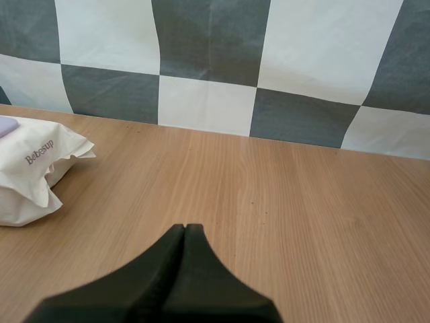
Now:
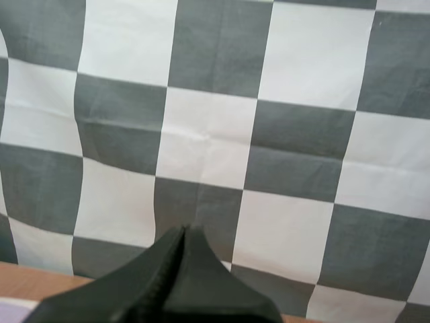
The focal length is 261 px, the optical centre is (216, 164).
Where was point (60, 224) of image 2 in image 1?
[41, 49]
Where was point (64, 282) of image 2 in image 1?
[65, 119]
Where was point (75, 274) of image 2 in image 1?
[75, 112]
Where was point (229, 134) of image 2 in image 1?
out of view
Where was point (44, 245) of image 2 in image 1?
[31, 80]
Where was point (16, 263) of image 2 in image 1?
[9, 104]
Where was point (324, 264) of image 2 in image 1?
[377, 76]
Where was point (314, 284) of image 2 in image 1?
[359, 106]
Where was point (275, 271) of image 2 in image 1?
[312, 91]
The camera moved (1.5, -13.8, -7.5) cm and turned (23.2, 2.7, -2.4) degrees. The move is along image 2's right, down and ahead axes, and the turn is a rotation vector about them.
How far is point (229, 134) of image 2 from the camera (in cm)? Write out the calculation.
Match in image 1: out of view, so can't triangulate
Estimated depth ≈ 44.4 cm
